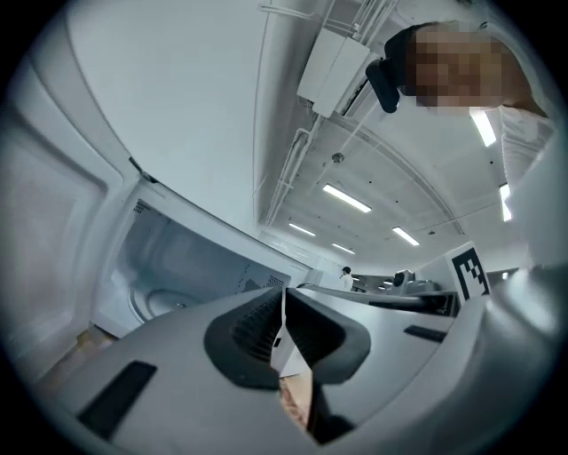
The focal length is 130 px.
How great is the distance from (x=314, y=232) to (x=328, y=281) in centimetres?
531.8

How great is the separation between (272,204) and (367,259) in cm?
462.0

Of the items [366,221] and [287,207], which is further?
[287,207]

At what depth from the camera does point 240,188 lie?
192.2 centimetres

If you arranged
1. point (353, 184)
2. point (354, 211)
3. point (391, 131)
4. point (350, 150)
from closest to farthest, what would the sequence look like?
point (391, 131) → point (350, 150) → point (353, 184) → point (354, 211)

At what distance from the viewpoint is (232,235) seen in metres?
0.191

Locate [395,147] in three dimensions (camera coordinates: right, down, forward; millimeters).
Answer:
(2101, -1502, 1885)

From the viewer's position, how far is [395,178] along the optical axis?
254.5 centimetres

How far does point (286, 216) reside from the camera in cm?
555.3

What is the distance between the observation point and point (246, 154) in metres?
1.482

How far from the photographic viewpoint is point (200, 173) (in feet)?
2.825

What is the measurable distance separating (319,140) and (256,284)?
10.609 ft

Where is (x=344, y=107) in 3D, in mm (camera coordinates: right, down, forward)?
(807, -1581, 1353)

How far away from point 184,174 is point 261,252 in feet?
2.808

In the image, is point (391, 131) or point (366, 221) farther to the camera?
point (366, 221)

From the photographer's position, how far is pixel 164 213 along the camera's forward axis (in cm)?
14.1

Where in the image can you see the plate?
(165, 302)

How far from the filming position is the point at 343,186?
3498mm
